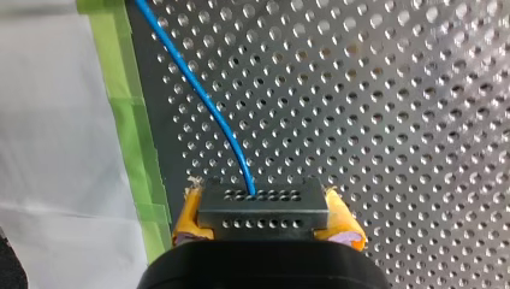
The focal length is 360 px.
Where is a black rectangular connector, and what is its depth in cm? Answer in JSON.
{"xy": [262, 208], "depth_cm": 11.2}
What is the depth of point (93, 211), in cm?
45.4
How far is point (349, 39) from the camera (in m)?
0.288
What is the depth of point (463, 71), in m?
0.278
